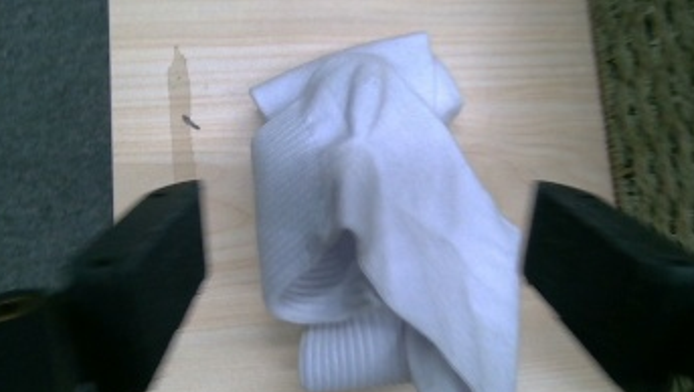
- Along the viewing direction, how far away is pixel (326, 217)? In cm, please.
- around 14.6 centimeters
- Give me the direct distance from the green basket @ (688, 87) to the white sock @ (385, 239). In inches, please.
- around 5.4 inches
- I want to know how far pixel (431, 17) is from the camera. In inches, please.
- around 8.7 inches
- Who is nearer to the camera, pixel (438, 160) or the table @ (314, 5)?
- pixel (438, 160)
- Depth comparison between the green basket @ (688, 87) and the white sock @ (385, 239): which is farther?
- the green basket
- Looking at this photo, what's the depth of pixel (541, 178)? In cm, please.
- around 21.4 centimeters
